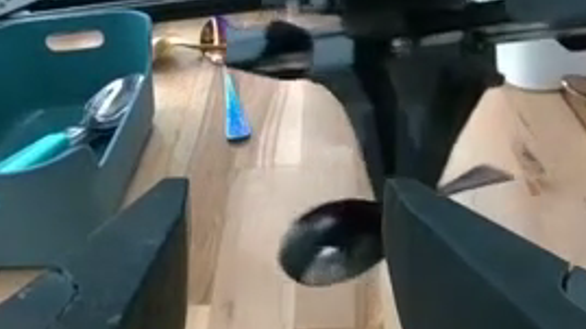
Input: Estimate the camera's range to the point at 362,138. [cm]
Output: Close to 31.8 cm.
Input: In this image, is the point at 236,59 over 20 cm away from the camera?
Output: yep
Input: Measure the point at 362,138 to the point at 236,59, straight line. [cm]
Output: About 7.8 cm, straight-line.
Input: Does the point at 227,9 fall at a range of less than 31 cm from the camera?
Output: nope
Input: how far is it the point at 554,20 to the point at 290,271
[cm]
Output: I'd say 13.4 cm.
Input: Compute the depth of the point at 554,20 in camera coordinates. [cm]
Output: The camera is 25.3 cm from the point at 554,20.
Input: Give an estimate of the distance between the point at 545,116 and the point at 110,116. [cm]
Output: Somewhere around 29.2 cm.
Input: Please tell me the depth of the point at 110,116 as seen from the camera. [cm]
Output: Its depth is about 48.3 cm.
